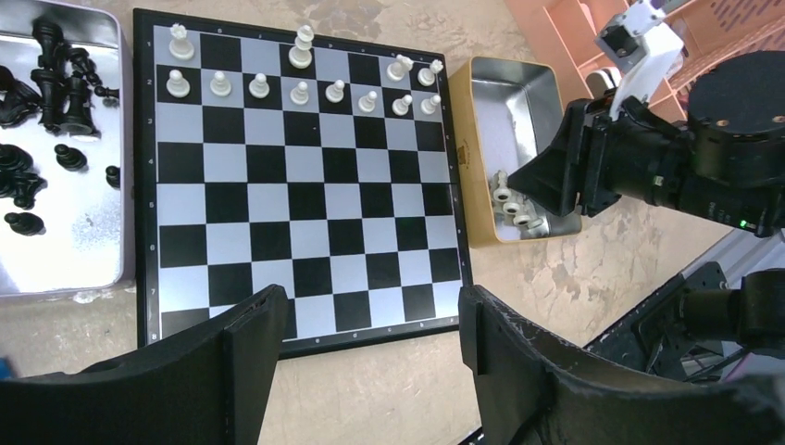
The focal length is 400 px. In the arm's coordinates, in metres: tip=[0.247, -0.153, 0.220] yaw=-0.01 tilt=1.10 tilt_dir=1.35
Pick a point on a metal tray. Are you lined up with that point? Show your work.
Metal tray: at (74, 259)
Where the gripper would land if lowered straight down: (297, 307)
Offset right in the picture ≈ -0.156 m
Offset up in the picture ≈ 0.030 m
Picture right, in the arm's axes = (cos(yaw), sin(yaw)) = (cos(-0.01), sin(-0.01)) = (1.000, -0.010)
Picture up, in the arm's axes = (-sin(yaw), cos(yaw)) = (0.010, 1.000)
Move = offset right × picture right + offset up × picture up = -0.156 × (1.000, -0.010) + 0.030 × (0.010, 1.000) = (-0.156, 0.032) m
Goal = tip + move = (0.247, -0.153) + (-0.156, 0.032) = (0.091, -0.121) m
Length of the move = √((-0.156)² + 0.032²) = 0.159 m
Lined up (within 0.02 m)? 0.159 ≥ 0.02, so no
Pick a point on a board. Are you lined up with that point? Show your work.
Board: at (298, 197)
Where the gripper would land if lowered straight down: (297, 307)
Offset right in the picture ≈ -0.006 m
Offset up in the picture ≈ 0.090 m
Picture right, in the arm's axes = (cos(yaw), sin(yaw)) = (cos(-0.01), sin(-0.01)) = (1.000, -0.010)
Picture up, in the arm's axes = (-sin(yaw), cos(yaw)) = (0.010, 1.000)
Move = offset right × picture right + offset up × picture up = -0.006 × (1.000, -0.010) + 0.090 × (0.010, 1.000) = (-0.005, 0.090) m
Goal = tip + move = (0.247, -0.153) + (-0.005, 0.090) = (0.242, -0.063) m
Length of the move = √((-0.005)² + 0.090²) = 0.090 m
Lined up (within 0.02 m)? 0.090 ≥ 0.02, so no
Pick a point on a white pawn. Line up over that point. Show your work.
White pawn: at (178, 87)
Where the gripper would land if lowered straight down: (297, 307)
Offset right in the picture ≈ -0.104 m
Offset up in the picture ≈ 0.165 m
Picture right, in the arm's axes = (cos(yaw), sin(yaw)) = (cos(-0.01), sin(-0.01)) = (1.000, -0.010)
Picture up, in the arm's axes = (-sin(yaw), cos(yaw)) = (0.010, 1.000)
Move = offset right × picture right + offset up × picture up = -0.104 × (1.000, -0.010) + 0.165 × (0.010, 1.000) = (-0.102, 0.166) m
Goal = tip + move = (0.247, -0.153) + (-0.102, 0.166) = (0.145, 0.013) m
Length of the move = √((-0.102)² + 0.166²) = 0.195 m
Lined up already (within 0.02 m)? 0.195 ≥ 0.02, so no
